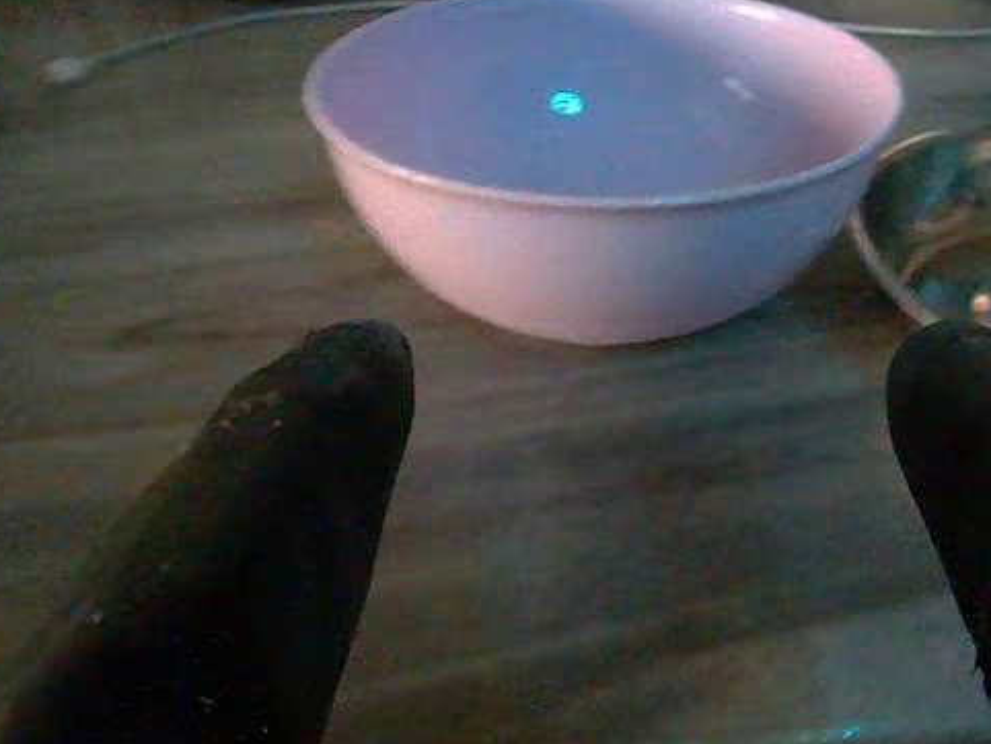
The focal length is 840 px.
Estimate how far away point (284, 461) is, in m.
0.068
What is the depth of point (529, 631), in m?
0.148
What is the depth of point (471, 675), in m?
0.141
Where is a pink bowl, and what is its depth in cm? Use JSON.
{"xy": [597, 157], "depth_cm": 24.9}
